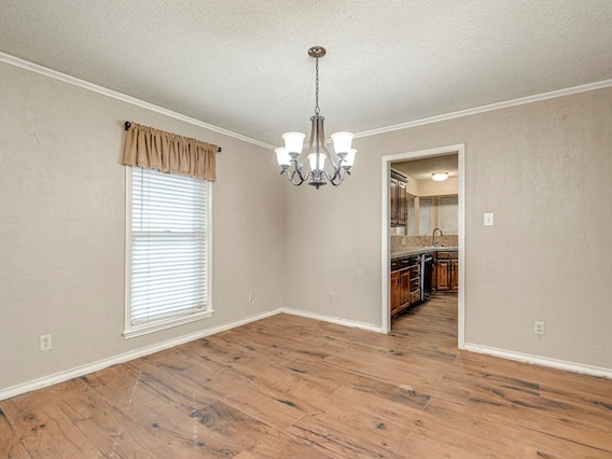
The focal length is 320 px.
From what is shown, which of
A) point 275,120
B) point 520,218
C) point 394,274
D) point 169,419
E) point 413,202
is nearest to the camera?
point 169,419

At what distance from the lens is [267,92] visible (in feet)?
9.78

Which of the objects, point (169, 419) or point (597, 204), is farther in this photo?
point (597, 204)

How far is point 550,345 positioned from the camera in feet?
9.68

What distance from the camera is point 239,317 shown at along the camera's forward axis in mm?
4257

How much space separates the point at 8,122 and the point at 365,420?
3.35 m

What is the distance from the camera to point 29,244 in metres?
2.51

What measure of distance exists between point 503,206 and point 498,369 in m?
1.53

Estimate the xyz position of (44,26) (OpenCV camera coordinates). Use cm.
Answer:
(-168, -130, 206)

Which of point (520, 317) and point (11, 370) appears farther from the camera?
point (520, 317)

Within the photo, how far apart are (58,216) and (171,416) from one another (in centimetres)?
185

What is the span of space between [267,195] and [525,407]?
3661mm

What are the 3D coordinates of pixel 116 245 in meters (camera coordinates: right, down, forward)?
(-1.78, 0.15, 3.03)

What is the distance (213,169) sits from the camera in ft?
12.6

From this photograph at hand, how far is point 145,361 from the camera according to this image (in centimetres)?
308

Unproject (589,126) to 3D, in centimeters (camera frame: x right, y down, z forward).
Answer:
(248, -90, 280)

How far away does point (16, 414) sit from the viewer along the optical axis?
2.18 m

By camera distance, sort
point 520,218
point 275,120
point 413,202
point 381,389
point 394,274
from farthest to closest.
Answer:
point 413,202
point 394,274
point 275,120
point 520,218
point 381,389

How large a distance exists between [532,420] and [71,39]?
3.99m

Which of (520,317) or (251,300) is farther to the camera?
(251,300)

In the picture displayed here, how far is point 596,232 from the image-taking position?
9.07 feet

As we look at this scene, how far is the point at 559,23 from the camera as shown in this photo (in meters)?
2.00

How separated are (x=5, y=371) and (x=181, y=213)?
191cm
